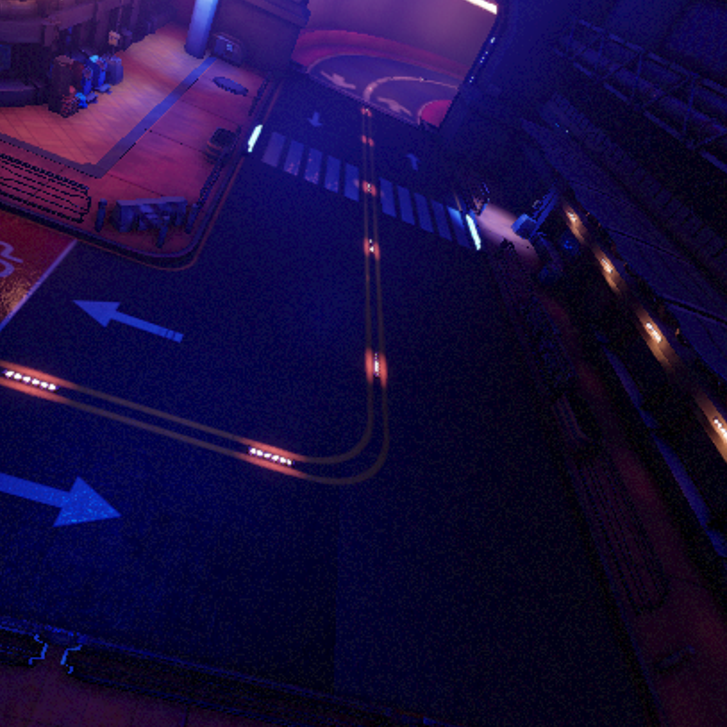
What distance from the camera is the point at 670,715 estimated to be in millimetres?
13388

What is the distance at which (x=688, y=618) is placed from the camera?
627 inches

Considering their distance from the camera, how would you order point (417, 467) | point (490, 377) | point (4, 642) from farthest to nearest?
point (490, 377), point (417, 467), point (4, 642)

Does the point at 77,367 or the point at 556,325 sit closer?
the point at 77,367

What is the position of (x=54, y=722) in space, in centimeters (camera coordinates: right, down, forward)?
(-444, 509, 818)

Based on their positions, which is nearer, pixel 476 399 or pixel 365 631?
pixel 365 631

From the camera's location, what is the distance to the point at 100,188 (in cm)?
1830

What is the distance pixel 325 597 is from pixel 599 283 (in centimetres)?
2133

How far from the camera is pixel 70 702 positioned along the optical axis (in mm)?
8427

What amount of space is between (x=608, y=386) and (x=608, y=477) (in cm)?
733

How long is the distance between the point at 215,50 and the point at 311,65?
12065mm

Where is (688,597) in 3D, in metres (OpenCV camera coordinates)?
(8.68, 6.24, 16.55)

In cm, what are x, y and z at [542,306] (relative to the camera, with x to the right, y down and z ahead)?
(748, -252, 2479)

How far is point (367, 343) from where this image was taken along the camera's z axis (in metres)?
18.9

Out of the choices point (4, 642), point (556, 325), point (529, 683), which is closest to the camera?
point (4, 642)

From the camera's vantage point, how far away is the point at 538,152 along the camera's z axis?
121 feet

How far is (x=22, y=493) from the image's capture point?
408 inches

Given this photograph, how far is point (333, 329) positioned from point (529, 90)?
28571mm

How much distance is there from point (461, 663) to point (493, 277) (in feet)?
61.9

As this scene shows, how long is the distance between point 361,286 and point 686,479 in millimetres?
12580

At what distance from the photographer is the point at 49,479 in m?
10.8

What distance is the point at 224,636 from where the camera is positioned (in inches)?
406

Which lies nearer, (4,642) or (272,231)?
(4,642)
